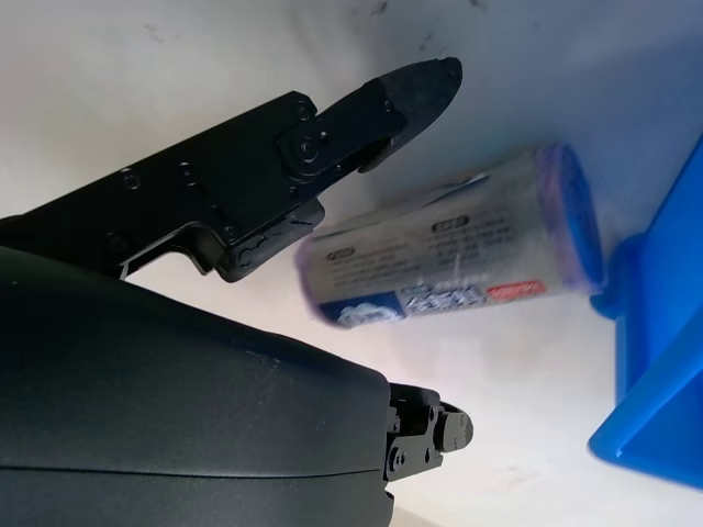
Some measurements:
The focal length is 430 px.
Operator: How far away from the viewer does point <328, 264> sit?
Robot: 0.177 m
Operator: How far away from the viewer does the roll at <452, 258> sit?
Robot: 0.144 m
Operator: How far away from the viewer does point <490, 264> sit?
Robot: 0.138 m
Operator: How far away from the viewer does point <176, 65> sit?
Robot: 0.178 m
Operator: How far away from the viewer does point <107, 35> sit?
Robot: 0.181 m
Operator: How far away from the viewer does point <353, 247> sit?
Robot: 0.170 m
